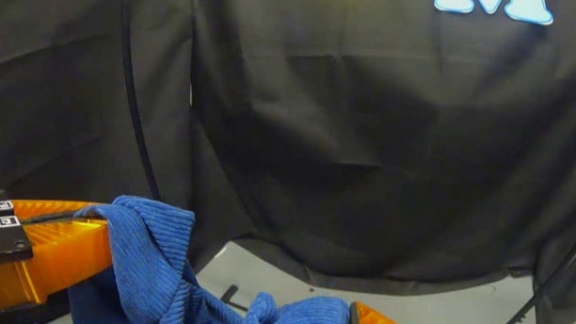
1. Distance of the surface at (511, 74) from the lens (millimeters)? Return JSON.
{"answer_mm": 613}
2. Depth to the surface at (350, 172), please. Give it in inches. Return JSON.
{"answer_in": 33.9}
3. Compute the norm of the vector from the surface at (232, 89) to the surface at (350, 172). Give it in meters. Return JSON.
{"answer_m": 0.487}
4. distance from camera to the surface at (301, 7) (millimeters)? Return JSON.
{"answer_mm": 803}
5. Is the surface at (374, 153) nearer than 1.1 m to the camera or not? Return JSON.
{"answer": true}
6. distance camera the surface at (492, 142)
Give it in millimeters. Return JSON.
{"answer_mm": 692}
